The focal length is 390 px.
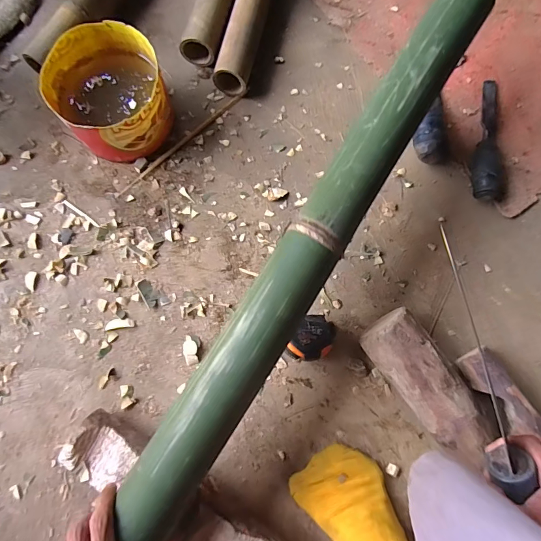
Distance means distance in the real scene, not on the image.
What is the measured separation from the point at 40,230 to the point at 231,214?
262 mm

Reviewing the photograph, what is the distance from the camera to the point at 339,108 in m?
0.586

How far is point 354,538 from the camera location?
0.414m

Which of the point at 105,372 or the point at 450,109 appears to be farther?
the point at 450,109

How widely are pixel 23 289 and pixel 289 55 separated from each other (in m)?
0.513

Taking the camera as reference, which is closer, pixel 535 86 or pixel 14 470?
pixel 14 470

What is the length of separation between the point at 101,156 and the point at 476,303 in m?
0.565

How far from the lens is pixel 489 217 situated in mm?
552

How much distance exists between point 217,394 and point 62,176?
0.391 metres

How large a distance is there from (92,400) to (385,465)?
1.249 ft

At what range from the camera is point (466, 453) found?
1.424ft

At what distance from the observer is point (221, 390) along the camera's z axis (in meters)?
0.376

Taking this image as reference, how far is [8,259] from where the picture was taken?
1.696 ft

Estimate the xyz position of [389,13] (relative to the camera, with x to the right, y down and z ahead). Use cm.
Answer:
(18.8, -40.7, 61.1)

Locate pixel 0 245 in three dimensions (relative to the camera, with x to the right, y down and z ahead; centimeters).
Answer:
(-36.3, -3.4, 51.9)

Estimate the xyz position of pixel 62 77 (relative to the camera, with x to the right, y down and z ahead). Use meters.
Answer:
(-0.277, -0.257, 0.514)

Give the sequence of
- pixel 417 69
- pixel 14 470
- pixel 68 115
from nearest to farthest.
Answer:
pixel 417 69, pixel 14 470, pixel 68 115

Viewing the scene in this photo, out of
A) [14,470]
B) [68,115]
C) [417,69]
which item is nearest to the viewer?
[417,69]

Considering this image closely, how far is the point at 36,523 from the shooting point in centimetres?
46.9

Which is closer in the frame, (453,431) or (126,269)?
(453,431)

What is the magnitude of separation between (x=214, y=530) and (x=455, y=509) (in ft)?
0.877

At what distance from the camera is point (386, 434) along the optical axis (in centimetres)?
49.3

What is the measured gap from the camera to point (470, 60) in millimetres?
594
